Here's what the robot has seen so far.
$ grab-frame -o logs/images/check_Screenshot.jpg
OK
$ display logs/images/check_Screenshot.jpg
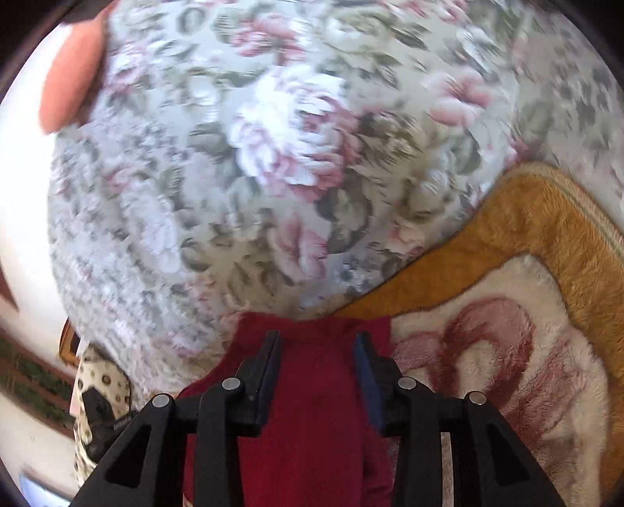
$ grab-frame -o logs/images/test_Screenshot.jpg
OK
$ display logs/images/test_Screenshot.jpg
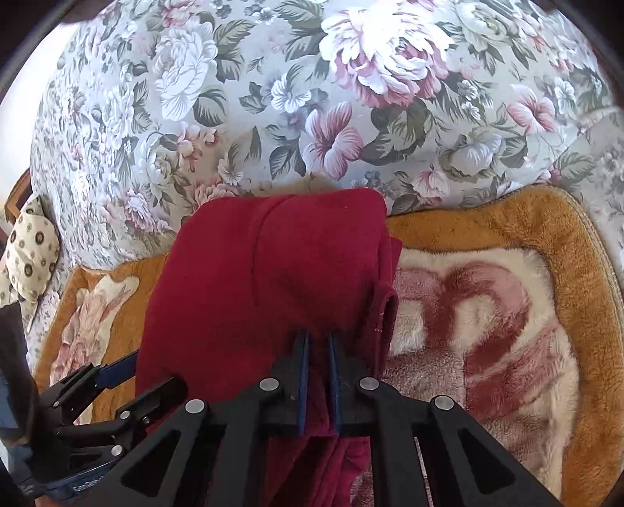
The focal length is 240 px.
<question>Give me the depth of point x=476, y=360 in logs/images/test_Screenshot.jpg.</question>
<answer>12.2 cm</answer>
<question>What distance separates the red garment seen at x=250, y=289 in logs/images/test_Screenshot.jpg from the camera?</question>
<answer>13.0 cm</answer>
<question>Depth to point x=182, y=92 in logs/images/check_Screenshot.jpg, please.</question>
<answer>16.4 cm</answer>
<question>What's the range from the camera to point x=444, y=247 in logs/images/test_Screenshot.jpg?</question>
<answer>18.1 cm</answer>
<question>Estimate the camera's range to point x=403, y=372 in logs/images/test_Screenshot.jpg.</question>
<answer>13.7 cm</answer>
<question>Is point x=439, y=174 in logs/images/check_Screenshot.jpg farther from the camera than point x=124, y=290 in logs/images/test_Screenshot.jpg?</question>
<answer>no</answer>
